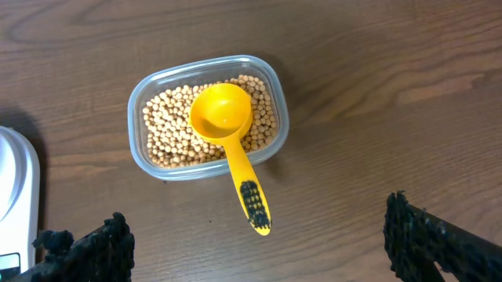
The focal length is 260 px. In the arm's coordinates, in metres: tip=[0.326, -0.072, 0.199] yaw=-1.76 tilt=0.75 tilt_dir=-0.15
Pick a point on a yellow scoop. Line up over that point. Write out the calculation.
Yellow scoop: at (220, 110)
Spot straight below the gripper: (254, 228)
Error right in the image ≈ -0.038 m
Error up in the image ≈ 0.123 m
Image right, in the arm's axes = (cos(yaw), sin(yaw)) = (cos(-1.76), sin(-1.76)) = (-0.188, -0.982)
Image up, in the arm's axes = (-sin(yaw), cos(yaw)) = (0.982, -0.188)
Move = error right * image right + error up * image up = -0.038 * (-0.188, -0.982) + 0.123 * (0.982, -0.188) = (0.128, 0.014) m
New position = tip + move = (0.326, -0.072) + (0.128, 0.014) = (0.454, -0.058) m
Length of the move = sqrt(0.128^2 + 0.014^2) = 0.129 m
Already lined up (within 0.02 m)? 0.129 >= 0.02, so no
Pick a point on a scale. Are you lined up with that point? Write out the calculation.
Scale: at (20, 167)
Spot straight below the gripper: (254, 228)
Error right in the image ≈ -0.276 m
Error up in the image ≈ 0.063 m
Image right, in the arm's axes = (cos(yaw), sin(yaw)) = (cos(-1.76), sin(-1.76)) = (-0.188, -0.982)
Image up, in the arm's axes = (-sin(yaw), cos(yaw)) = (0.982, -0.188)
Move = error right * image right + error up * image up = -0.276 * (-0.188, -0.982) + 0.063 * (0.982, -0.188) = (0.114, 0.259) m
New position = tip + move = (0.326, -0.072) + (0.114, 0.259) = (0.440, 0.187) m
Length of the move = sqrt(0.114^2 + 0.259^2) = 0.283 m
Lined up (within 0.02 m)? 0.283 >= 0.02, so no
